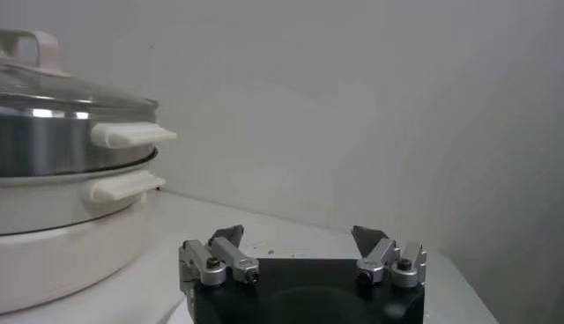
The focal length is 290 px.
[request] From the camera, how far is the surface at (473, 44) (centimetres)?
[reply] 50.6 centimetres, roughly.
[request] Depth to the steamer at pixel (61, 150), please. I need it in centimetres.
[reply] Estimated at 27.6 centimetres.
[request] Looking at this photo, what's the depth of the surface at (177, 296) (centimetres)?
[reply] The camera is 35.0 centimetres from the surface at (177, 296).
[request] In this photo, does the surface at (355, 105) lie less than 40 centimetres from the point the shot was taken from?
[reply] No.
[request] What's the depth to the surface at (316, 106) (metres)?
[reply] Looks like 0.582 metres.
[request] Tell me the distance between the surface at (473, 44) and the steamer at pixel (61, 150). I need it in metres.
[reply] Looks like 0.622 metres.
